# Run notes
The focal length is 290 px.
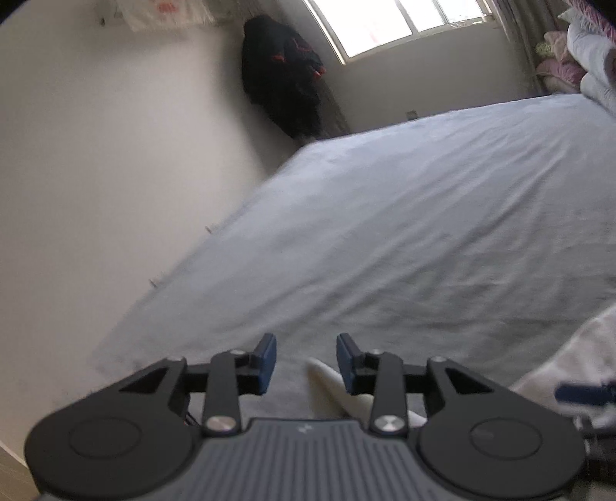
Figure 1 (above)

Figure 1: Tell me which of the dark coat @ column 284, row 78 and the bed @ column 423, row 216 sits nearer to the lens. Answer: bed
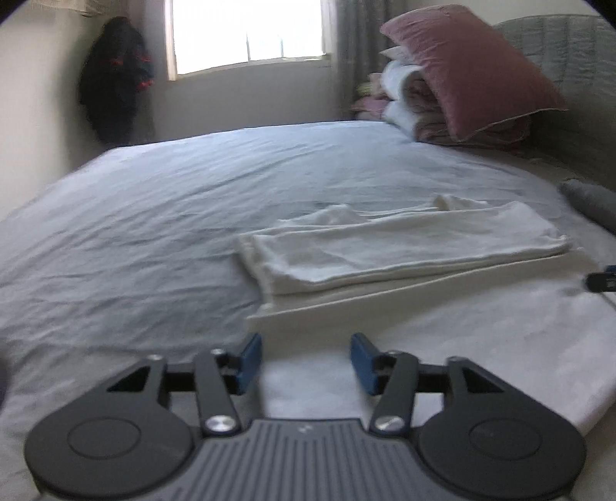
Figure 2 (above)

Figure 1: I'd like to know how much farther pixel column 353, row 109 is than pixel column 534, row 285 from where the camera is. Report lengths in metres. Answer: 1.85
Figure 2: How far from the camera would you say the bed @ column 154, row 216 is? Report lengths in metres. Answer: 0.36
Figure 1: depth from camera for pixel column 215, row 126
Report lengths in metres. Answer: 1.68
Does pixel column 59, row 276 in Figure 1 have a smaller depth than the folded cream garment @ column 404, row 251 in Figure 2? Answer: no
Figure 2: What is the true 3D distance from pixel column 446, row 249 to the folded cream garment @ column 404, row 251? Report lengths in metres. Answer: 0.04
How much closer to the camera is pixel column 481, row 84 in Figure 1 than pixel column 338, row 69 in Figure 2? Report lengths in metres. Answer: 0.34
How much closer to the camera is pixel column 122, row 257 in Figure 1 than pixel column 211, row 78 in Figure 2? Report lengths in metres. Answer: 0.69
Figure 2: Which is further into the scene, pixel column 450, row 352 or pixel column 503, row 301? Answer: pixel column 503, row 301
